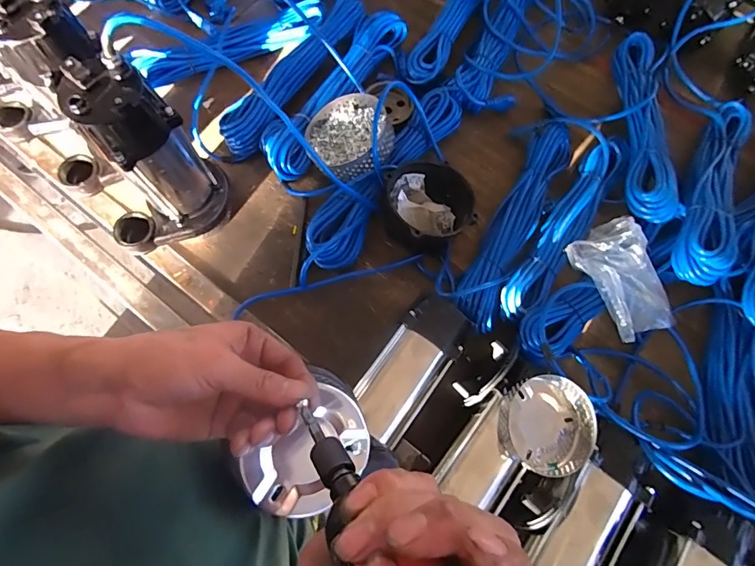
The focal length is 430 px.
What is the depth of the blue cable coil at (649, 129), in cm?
66.7
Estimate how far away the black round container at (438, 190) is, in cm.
64.9
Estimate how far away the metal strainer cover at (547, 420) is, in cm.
50.0
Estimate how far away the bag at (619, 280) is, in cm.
58.5
